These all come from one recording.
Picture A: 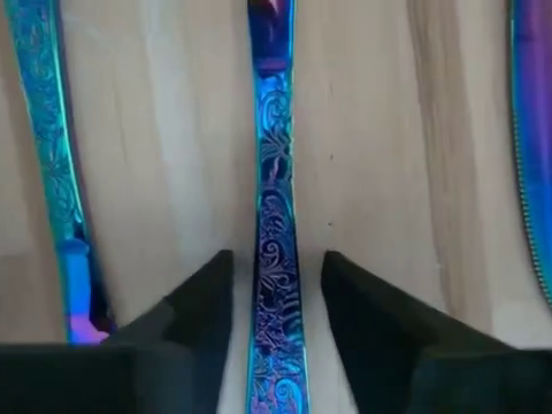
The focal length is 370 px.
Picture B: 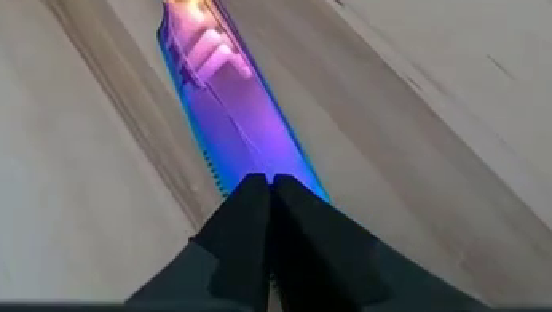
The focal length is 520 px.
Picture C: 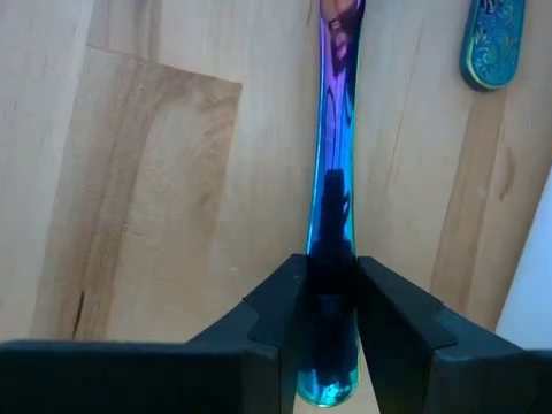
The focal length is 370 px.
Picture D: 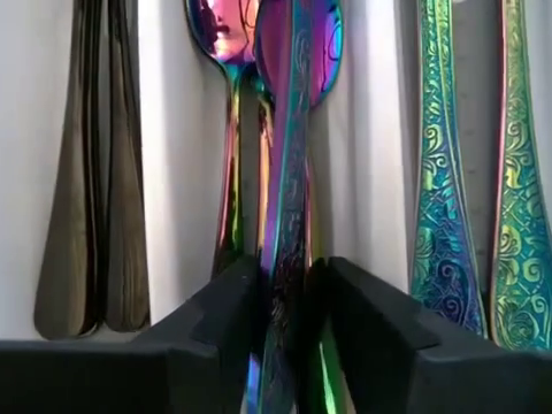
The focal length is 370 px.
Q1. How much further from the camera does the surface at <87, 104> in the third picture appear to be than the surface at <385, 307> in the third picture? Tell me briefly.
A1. Estimated 1.2 inches.

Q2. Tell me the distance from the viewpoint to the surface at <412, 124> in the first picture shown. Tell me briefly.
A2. Depth: 4.0 inches.

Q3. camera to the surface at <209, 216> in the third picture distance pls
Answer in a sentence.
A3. I'd estimate 4.3 inches.

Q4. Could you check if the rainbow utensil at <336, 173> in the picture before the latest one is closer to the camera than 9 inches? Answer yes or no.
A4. yes

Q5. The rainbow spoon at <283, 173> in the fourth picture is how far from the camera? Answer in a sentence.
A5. It's roughly 3.7 inches from the lens.

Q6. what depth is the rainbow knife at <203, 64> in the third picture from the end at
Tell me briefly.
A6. Estimated at 4.9 inches.

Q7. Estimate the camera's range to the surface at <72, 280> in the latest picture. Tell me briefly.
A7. Somewhere near 4.5 inches.

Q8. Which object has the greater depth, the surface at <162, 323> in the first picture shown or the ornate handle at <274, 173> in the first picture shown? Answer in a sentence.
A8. The ornate handle at <274, 173> in the first picture shown lies farther out.

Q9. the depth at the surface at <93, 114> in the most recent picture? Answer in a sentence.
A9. It's 4.8 inches away.

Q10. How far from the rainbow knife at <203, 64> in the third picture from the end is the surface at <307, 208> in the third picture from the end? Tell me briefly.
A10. Around 2.1 inches, point to point.

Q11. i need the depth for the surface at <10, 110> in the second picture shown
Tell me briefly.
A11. 5.6 inches, roughly.

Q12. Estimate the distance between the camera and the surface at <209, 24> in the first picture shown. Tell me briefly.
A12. Approximately 3.8 inches.

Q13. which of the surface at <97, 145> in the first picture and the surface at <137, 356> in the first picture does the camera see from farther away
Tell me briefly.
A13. The surface at <97, 145> in the first picture, by depth.

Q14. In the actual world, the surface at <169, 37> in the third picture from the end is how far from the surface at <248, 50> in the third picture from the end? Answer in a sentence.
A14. I'd say 0.8 inches.

